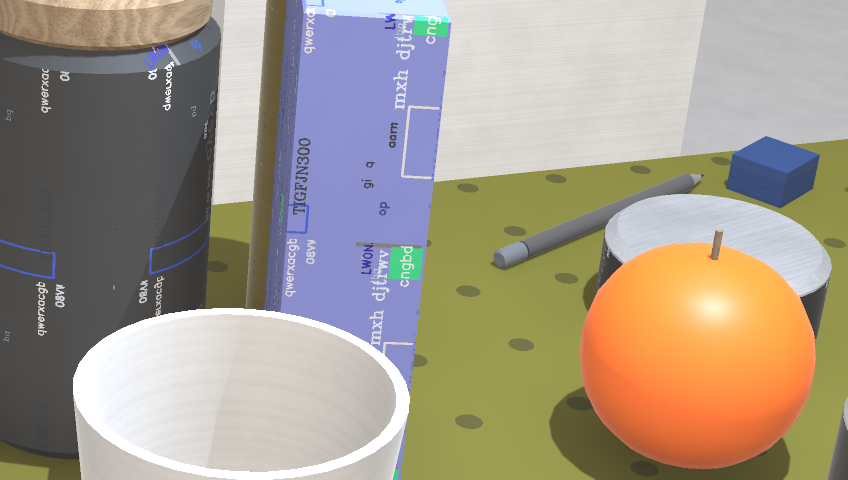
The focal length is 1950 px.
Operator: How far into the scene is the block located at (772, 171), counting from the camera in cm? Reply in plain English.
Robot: Estimated at 84.3 centimeters.
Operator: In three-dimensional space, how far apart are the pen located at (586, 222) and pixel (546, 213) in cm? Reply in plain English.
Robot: Roughly 2.6 centimeters in a straight line.
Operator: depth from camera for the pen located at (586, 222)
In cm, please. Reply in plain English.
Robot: It's roughly 79.7 centimeters from the lens.
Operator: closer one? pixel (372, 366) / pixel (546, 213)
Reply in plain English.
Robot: Pixel (372, 366) is closest.
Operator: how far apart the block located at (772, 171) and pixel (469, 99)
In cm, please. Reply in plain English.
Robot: It comes to 114.2 centimeters.
